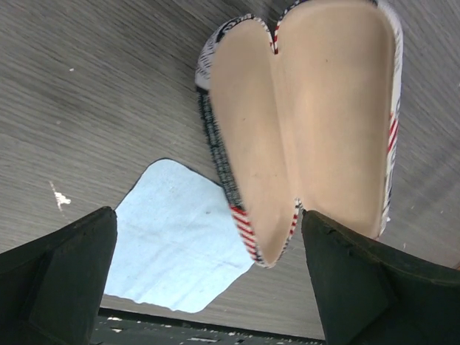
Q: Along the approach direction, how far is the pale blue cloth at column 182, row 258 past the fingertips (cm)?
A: Approx. 3.6 cm.
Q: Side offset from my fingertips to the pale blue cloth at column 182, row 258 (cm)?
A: I'd say 2.3 cm to the left.
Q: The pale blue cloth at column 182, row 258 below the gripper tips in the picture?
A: Yes.
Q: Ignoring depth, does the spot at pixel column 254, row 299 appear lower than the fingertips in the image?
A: Yes.
